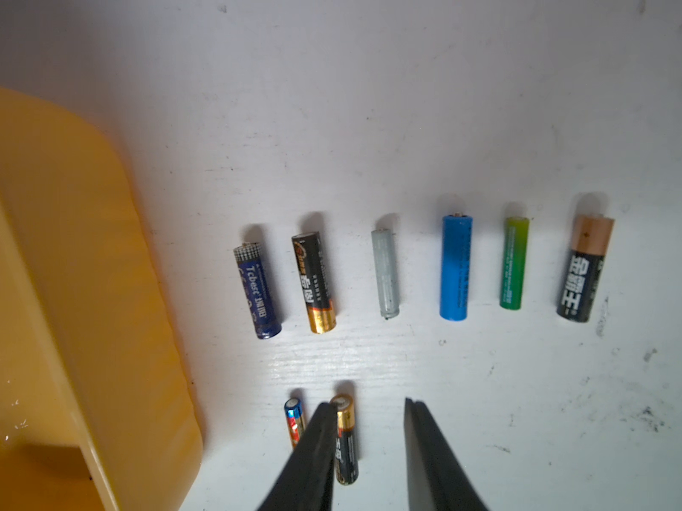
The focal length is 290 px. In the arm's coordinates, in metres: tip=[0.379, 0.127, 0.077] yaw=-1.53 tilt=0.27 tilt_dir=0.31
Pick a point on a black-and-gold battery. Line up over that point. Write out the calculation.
Black-and-gold battery: pixel (345, 463)
Spot straight below the gripper: (376, 325)
Error right in the image ≈ -0.016 m
Error up in the image ≈ -0.077 m
Image right, in the arm's axes = (cos(yaw), sin(yaw)) = (cos(-1.53), sin(-1.53)) = (0.041, -0.999)
Image up, in the arm's axes = (-sin(yaw), cos(yaw)) = (0.999, 0.041)
Move = error right × image right + error up × image up = -0.016 × (0.041, -0.999) + (-0.077) × (0.999, 0.041) = (-0.078, 0.013) m
Target = tip + move = (0.379, 0.127) + (-0.078, 0.013) = (0.301, 0.140) m
Distance to move = √((-0.078)² + 0.013²) = 0.079 m
Lined up already (within 0.02 m)? 0.079 ≥ 0.02, so no
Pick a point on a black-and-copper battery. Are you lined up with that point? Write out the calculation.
Black-and-copper battery: pixel (305, 242)
Spot straight below the gripper: (376, 325)
Error right in the image ≈ -0.034 m
Error up in the image ≈ 0.045 m
Image right, in the arm's axes = (cos(yaw), sin(yaw)) = (cos(-1.53), sin(-1.53)) = (0.041, -0.999)
Image up, in the arm's axes = (-sin(yaw), cos(yaw)) = (0.999, 0.041)
Move = error right × image right + error up × image up = -0.034 × (0.041, -0.999) + 0.045 × (0.999, 0.041) = (0.044, 0.036) m
Target = tip + move = (0.379, 0.127) + (0.044, 0.036) = (0.423, 0.163) m
Distance to move = √(0.044² + 0.036²) = 0.057 m
Lined up (within 0.02 m)? 0.057 ≥ 0.02, so no
